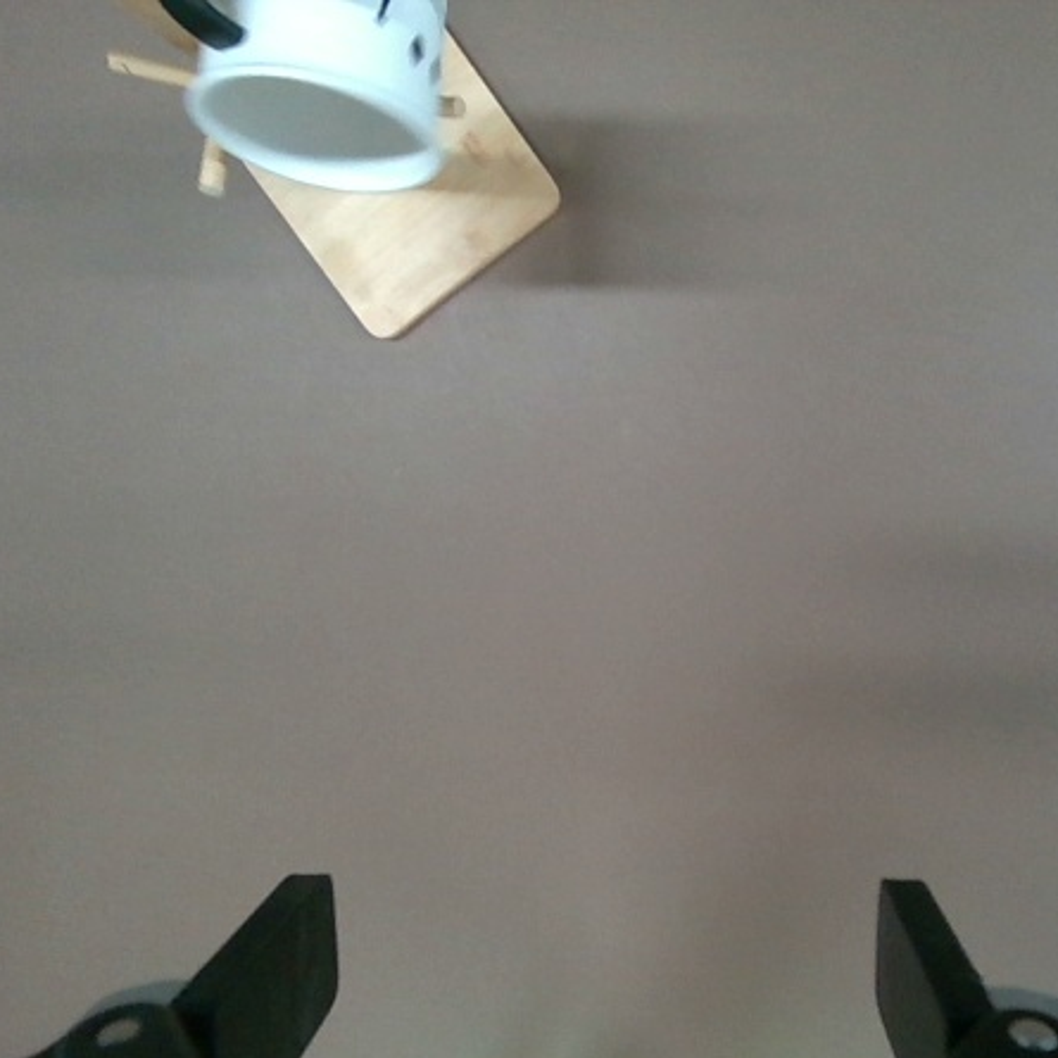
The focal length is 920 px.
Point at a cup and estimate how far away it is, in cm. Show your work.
Location: (315, 89)
Edge pixels: (186, 96), (438, 96)
Size in pixels = 438 - 186 = 252 px
True size ≈ 9.3 cm
Depth = focal length · true size / size in pixels = 920 · 9.3 / 252 = 34.0 cm
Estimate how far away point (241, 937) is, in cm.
12.8
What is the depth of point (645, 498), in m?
0.644
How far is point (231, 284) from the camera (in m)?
0.637
